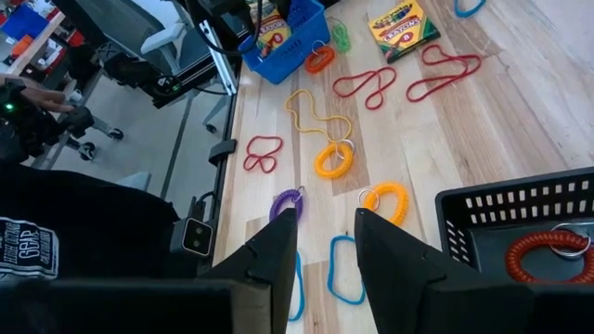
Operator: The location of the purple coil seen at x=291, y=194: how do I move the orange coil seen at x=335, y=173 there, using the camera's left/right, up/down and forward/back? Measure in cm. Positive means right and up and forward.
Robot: [-5.3, -2.7, 2.2]
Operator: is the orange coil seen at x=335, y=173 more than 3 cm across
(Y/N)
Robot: Y
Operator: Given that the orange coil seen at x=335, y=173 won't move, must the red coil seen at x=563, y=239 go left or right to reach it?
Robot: left
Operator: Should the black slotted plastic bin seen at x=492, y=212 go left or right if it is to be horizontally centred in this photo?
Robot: left
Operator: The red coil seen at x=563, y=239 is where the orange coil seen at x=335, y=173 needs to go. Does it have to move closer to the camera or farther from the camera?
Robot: closer
